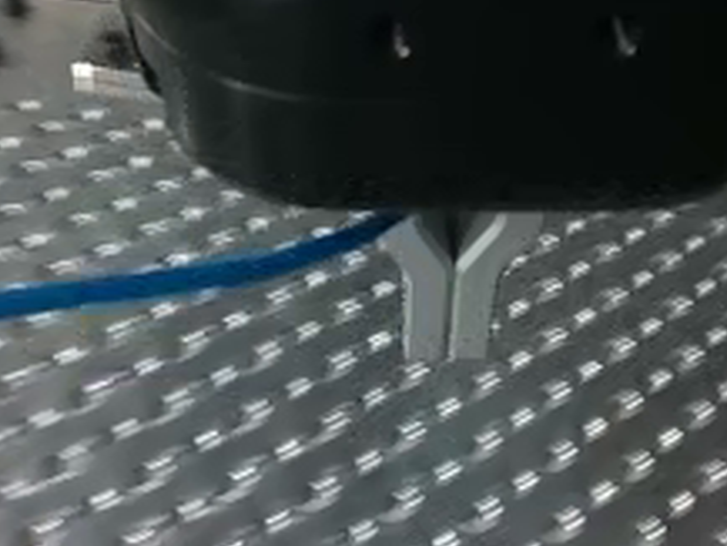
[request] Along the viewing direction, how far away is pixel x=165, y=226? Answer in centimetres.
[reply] The depth is 30.1 centimetres.
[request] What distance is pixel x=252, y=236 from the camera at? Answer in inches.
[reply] Close to 11.9 inches.
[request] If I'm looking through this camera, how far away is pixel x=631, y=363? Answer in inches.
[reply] It's roughly 11.3 inches from the lens.
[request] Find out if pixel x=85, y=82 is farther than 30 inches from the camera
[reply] No.
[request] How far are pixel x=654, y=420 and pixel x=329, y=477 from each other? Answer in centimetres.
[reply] Approximately 9.1 centimetres.
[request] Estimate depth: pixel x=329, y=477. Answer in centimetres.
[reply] Close to 24.6 centimetres.
